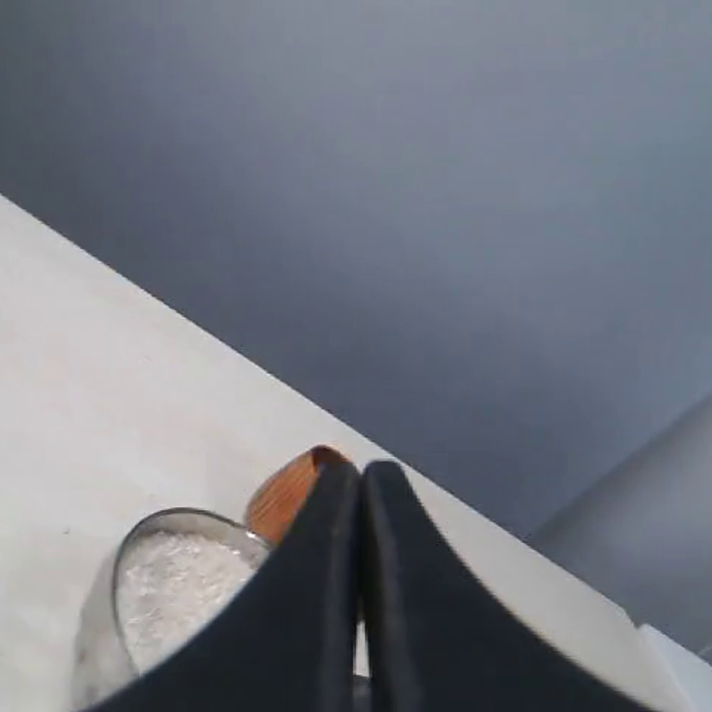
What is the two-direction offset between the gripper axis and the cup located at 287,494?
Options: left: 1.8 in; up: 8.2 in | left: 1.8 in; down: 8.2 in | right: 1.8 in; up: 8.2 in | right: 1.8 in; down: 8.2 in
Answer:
left: 1.8 in; down: 8.2 in
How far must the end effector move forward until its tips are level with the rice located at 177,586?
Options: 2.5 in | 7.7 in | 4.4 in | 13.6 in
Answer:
7.7 in
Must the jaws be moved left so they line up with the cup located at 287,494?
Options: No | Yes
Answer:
Yes
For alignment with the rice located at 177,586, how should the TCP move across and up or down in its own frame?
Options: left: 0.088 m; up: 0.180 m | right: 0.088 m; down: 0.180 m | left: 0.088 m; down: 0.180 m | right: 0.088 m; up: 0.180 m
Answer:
left: 0.088 m; down: 0.180 m
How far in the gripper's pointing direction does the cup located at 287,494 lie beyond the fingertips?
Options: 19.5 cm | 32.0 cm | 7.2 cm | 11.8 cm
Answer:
32.0 cm
